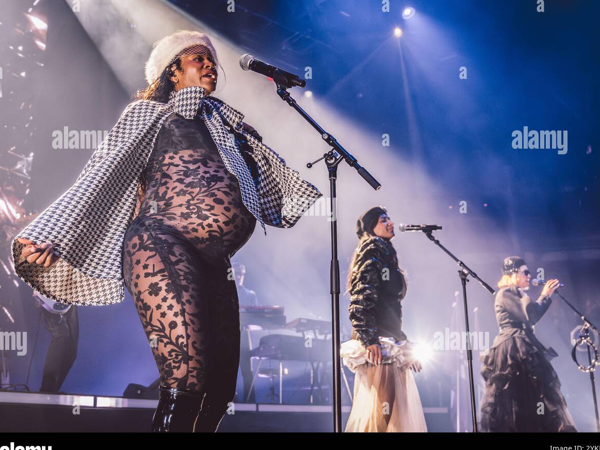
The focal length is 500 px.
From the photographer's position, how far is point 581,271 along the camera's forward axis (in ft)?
16.5

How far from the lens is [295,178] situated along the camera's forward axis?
80.3 inches

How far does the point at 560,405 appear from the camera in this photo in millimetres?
3880

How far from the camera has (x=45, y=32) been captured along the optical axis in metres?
4.06

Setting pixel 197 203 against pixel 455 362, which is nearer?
pixel 197 203

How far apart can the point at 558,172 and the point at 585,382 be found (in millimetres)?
2108

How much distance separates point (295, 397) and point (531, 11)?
4.20 metres

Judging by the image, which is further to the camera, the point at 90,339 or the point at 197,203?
the point at 90,339

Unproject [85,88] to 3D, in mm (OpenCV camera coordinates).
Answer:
(-1729, -1099, 4094)

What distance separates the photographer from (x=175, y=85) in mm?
2100

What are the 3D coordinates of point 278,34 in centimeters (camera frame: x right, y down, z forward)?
(-19, -171, 454)

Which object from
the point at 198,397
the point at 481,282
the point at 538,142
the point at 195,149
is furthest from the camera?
the point at 538,142

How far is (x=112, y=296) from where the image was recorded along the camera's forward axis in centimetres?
178

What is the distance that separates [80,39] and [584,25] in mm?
4519

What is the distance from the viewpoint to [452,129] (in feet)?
16.1

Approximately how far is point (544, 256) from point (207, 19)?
3912 mm

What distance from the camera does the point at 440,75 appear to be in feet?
16.2

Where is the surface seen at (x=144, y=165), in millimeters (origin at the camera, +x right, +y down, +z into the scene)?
(-567, -215, 1843)

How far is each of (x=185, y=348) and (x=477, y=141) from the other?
4060 millimetres

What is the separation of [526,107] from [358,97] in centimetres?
158

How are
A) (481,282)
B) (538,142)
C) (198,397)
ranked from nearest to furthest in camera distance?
(198,397)
(481,282)
(538,142)

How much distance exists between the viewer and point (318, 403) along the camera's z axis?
4.44 meters

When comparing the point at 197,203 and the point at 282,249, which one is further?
the point at 282,249
